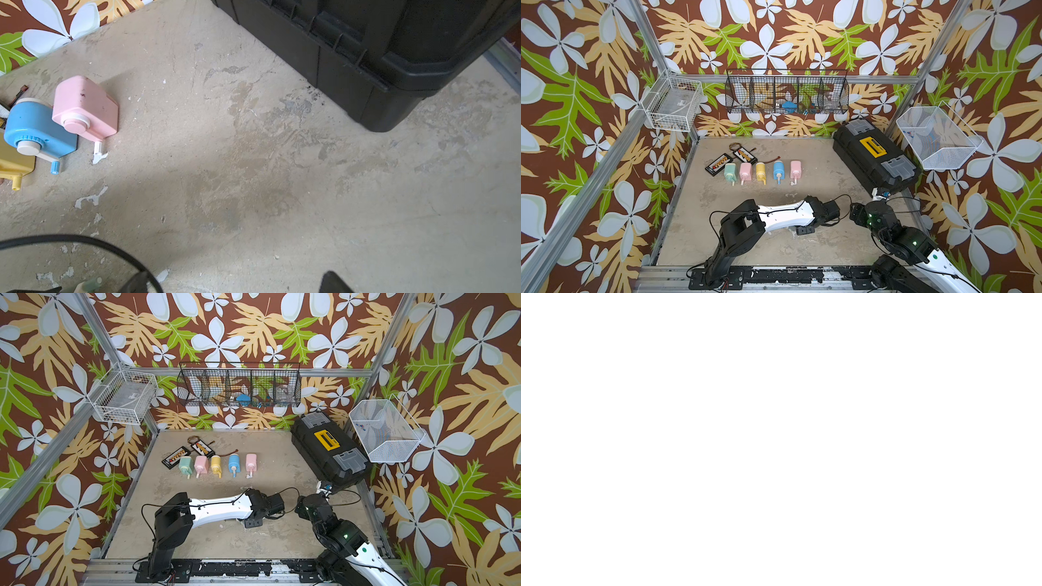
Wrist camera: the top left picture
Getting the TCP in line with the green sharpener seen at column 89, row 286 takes 18.2 cm to the left and 17.2 cm down.
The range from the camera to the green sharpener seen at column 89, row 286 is 28.0 cm.
